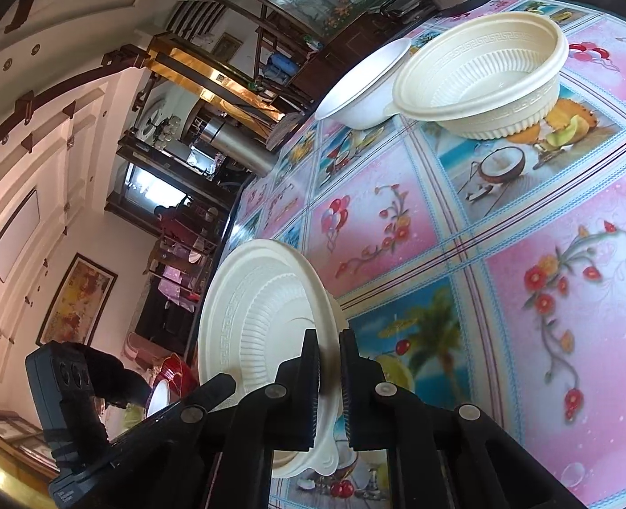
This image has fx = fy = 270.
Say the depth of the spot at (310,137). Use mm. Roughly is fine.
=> Looks like 483 millimeters.
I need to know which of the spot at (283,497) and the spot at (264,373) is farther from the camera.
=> I'd go with the spot at (264,373).
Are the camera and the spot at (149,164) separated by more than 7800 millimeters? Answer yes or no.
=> No.
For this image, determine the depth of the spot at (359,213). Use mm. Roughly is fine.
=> 228 millimeters from the camera.
